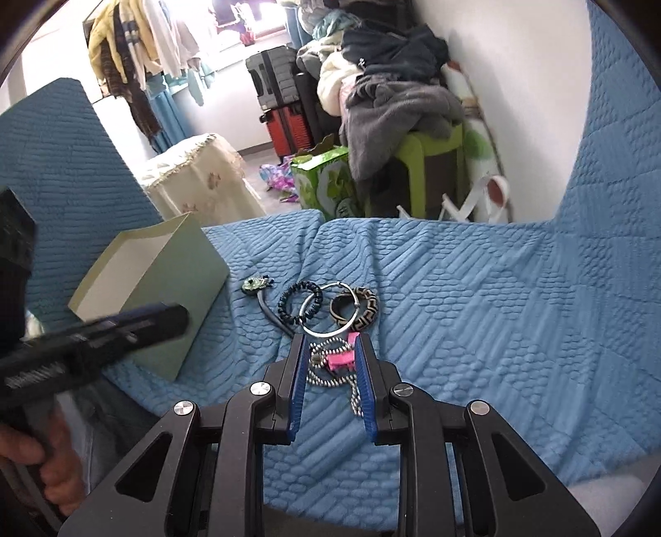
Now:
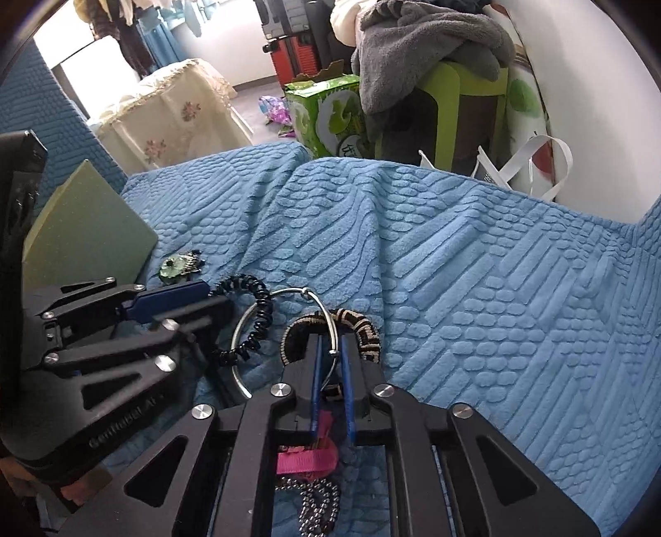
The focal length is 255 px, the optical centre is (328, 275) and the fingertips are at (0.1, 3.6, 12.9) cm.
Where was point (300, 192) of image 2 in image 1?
[326, 240]
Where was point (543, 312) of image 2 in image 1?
[471, 282]
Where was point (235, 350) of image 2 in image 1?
[303, 315]
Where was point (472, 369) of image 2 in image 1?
[430, 311]
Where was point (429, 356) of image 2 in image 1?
[405, 307]
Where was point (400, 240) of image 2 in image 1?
[384, 258]
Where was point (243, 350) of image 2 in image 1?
[308, 315]
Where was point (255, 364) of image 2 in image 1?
[315, 323]
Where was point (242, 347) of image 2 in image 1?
[307, 314]
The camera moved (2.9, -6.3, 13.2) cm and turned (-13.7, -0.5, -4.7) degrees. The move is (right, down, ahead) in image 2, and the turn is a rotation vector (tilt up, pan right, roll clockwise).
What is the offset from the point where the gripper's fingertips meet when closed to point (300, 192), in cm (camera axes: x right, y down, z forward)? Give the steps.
Match in image 1: (326, 240)
Lens distortion: small
With the camera's turn undone = (326, 240) rotated by (13.7, 0.5, 4.7) degrees = (334, 175)
Parallax in x = 334 − 300 = 34 px
Pixels from centre = 334 − 328 = 6 px
Depth = (focal length × move right − pixels from centre × move ahead) / parallax = (255 × 2.9 − 6 × 13.2) / 34 = (739.5 − 79.2) / 34 = 660.3 / 34 = 19.4 cm
Right of the camera ≈ -2.2 cm
Down from the camera ≈ -6.6 cm
Offset = (right, down, depth) − fingertips = (-2.2, -6.6, 19.4) − (0.1, 3.6, 12.9) = (-2.3, -10.2, 6.5) cm
Between the fingers? no
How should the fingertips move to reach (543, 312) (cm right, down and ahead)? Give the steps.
Match in image 1: (471, 282)
Lens distortion: too large to triangulate
Estimated depth ≈ 11.7 cm
Right of the camera ≈ 13.6 cm
Down from the camera ≈ 2.4 cm
Offset = (right, down, depth) − fingertips = (13.6, 2.4, 11.7) − (0.1, 3.6, 12.9) = (13.5, -1.2, -1.2) cm
Between the fingers? no
